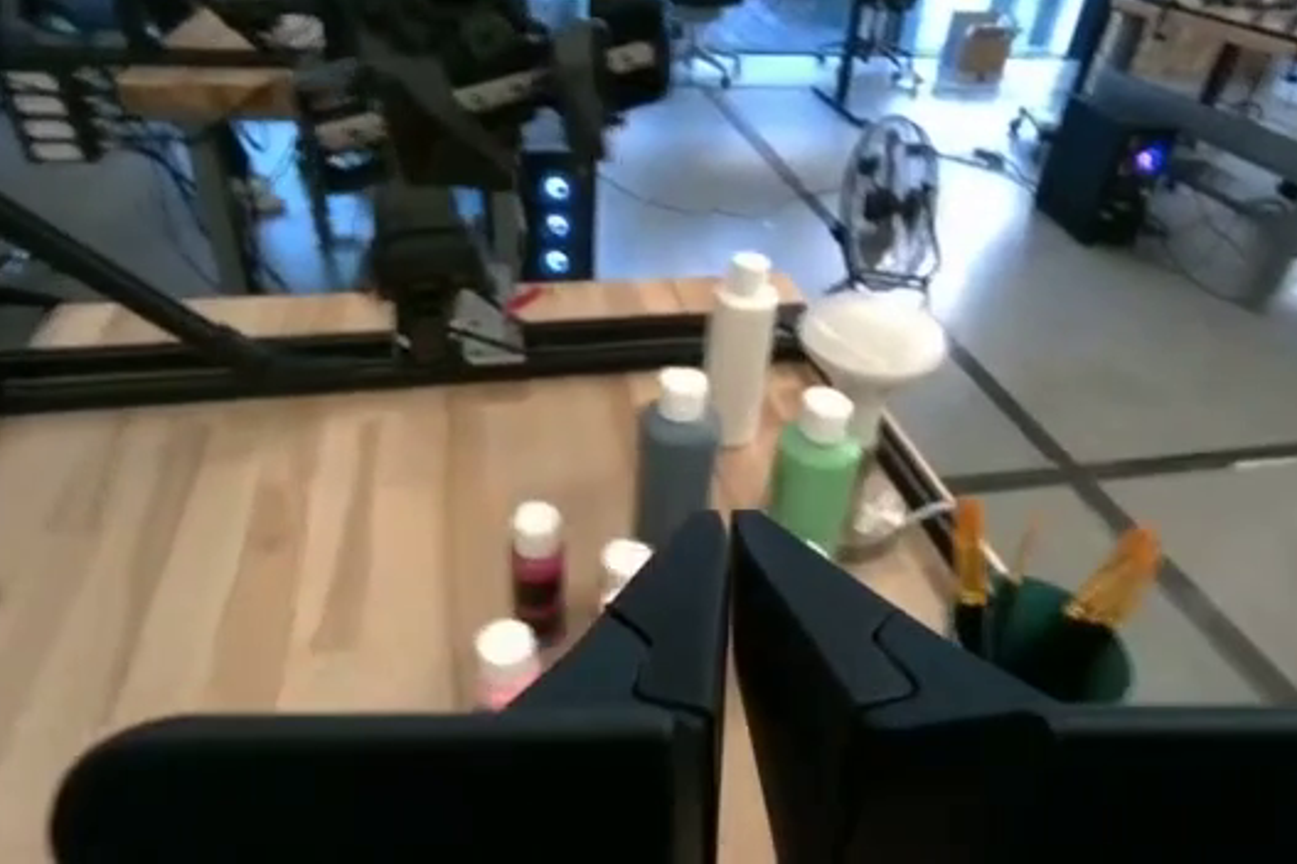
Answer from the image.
- which way does the white bottle near (744, 318) move in the image to get to the tall green bottle near (808, 486), up or down?
- down
- Can you tell me if the white bottle near (744, 318) is too wide for a gripper that opens to 0.06 m? Yes or no?
- no
- How do I get the white bottle near (744, 318) to the location of the tall grey bottle near (678, 429)? Answer in camera directions: left/right, up/down, forward/back. (in metres) Roughly is fine.
- left: 0.05 m, down: 0.08 m, back: 0.14 m
